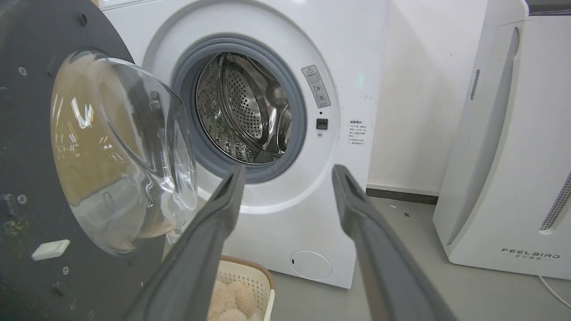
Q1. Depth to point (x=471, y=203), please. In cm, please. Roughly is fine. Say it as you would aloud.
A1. sixty centimetres

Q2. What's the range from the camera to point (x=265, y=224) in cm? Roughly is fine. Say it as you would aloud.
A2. fifty-eight centimetres

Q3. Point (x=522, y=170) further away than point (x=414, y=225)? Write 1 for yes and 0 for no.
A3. 0

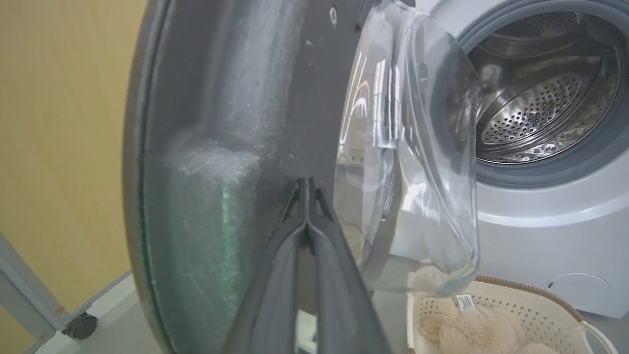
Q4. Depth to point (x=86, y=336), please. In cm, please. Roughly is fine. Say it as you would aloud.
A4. fifty-eight centimetres

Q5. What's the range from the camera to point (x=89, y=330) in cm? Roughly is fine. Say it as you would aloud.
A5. fifty-nine centimetres

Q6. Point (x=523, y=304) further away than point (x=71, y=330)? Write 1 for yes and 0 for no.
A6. 0

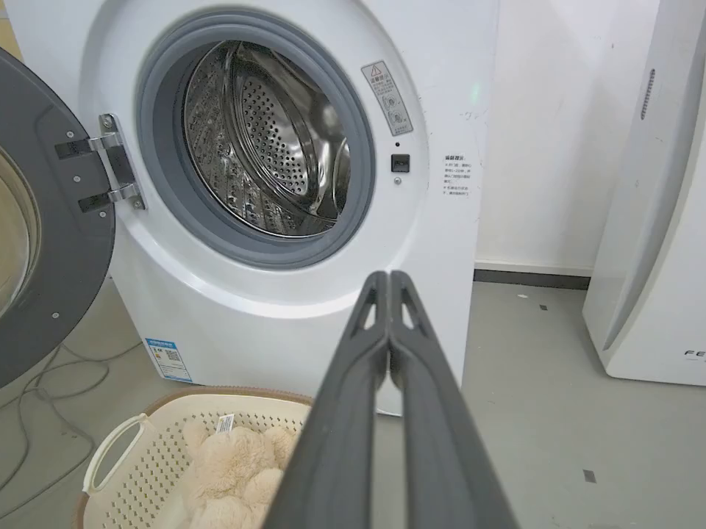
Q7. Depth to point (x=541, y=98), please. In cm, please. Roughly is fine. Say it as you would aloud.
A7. seventy-eight centimetres

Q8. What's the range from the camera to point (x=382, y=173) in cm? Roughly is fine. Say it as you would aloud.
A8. forty-five centimetres

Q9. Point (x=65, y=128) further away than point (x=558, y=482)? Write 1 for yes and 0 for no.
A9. 0

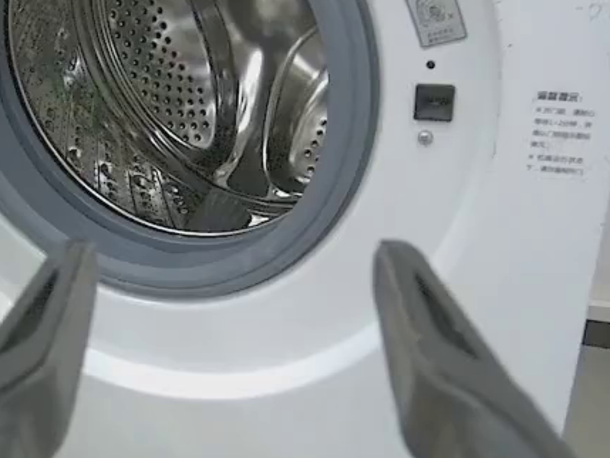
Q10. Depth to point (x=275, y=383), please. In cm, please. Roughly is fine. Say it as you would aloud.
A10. fifty-three centimetres

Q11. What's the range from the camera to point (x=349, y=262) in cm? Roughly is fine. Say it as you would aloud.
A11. forty-nine centimetres

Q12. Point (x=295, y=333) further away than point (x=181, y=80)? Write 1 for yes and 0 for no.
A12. 0

